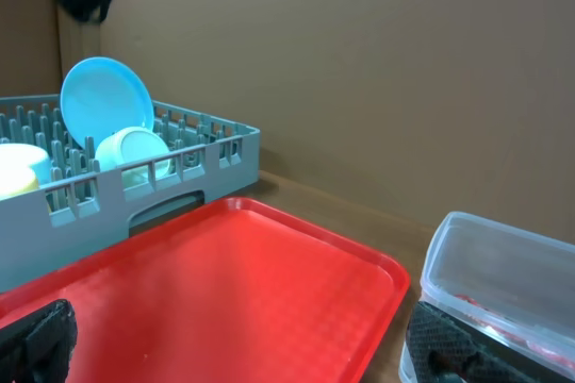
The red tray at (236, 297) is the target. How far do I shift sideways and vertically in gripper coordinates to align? left 0.3 inches, down 7.5 inches
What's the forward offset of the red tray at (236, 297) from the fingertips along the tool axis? 8.7 inches
